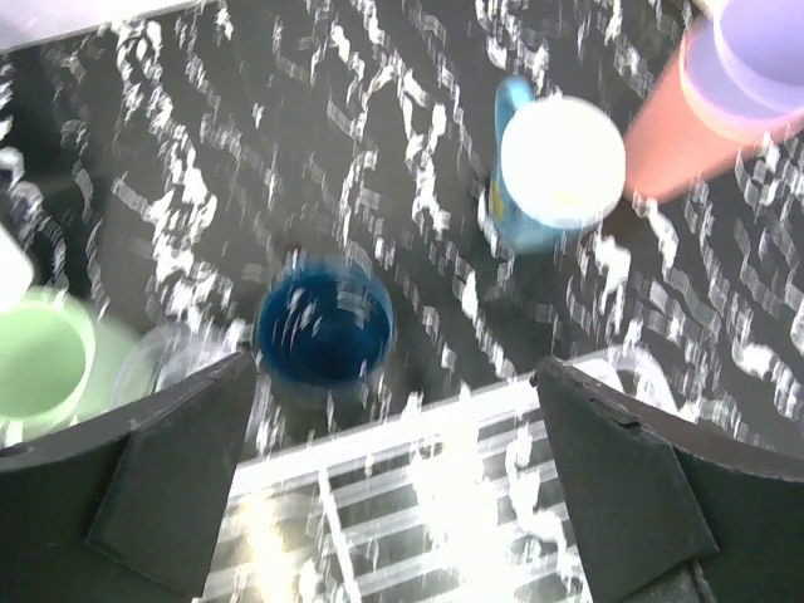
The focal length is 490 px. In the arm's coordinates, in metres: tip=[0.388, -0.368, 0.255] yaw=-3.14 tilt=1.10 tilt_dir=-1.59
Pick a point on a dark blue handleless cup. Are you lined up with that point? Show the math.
Dark blue handleless cup: at (324, 329)
Where the gripper would land, going straight down: (387, 402)
Error right in the picture ≈ -0.051 m
Error up in the picture ≈ 0.055 m
Picture right, in the arm's axes = (cos(yaw), sin(yaw)) = (cos(-3.14), sin(-3.14)) = (-1.000, -0.002)
Picture up, in the arm's axes = (-sin(yaw), cos(yaw)) = (0.002, -1.000)
Move = error right × picture right + error up × picture up = -0.051 × (-1.000, -0.002) + 0.055 × (0.002, -1.000) = (0.051, -0.055) m
Target = tip + move = (0.388, -0.368) + (0.051, -0.055) = (0.439, -0.423) m
Length of the move = √(0.051² + (-0.055)²) = 0.075 m
Lined up (within 0.02 m)? 0.075 ≥ 0.02, so no
